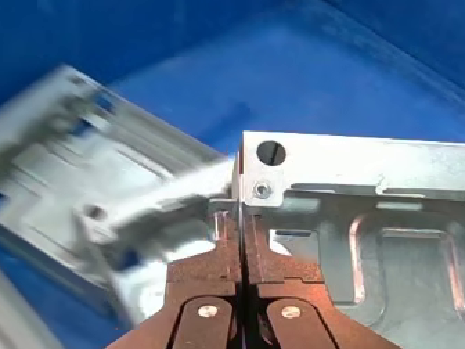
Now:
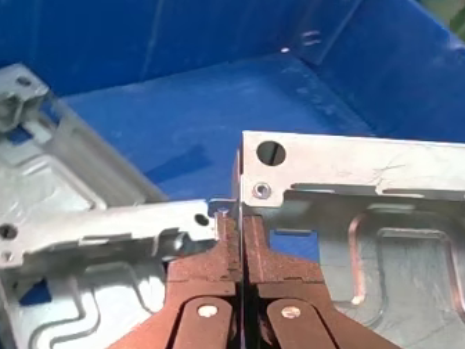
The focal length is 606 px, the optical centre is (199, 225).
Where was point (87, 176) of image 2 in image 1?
[148, 151]
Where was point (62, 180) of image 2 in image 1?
[128, 159]
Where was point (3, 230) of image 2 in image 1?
[91, 212]
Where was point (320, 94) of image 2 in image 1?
[346, 28]
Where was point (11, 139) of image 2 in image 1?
[75, 133]
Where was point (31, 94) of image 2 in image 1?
[82, 90]
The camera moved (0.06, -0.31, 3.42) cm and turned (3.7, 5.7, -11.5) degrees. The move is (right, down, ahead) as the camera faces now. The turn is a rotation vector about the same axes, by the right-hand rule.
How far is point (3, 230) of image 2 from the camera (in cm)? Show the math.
Match in image 1: (91, 212)
Lens distortion: small
Without the rotation = (91, 212) rotated by (-3.7, -5.7, 11.5) degrees = (29, 223)
Parallax in x = 29 - 3 = 26 px
Pixels from centre = 29 - 199 = -170 px
Depth = (focal length * move right - pixels from centre * move ahead) / parallax = (606 * 0.06 - (-170) * 3.42) / 26 = (36.36 - (-581.4)) / 26 = 617.76 / 26 = 23.8 cm
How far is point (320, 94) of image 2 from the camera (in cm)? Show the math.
Match in image 1: (346, 28)
Lens distortion: small
Without the rotation = (346, 28) rotated by (-3.7, -5.7, 11.5) degrees = (313, 100)
Parallax in x = 313 - 320 = -7 px, too small to triangulate
Depth by eye ~ 44.9 cm
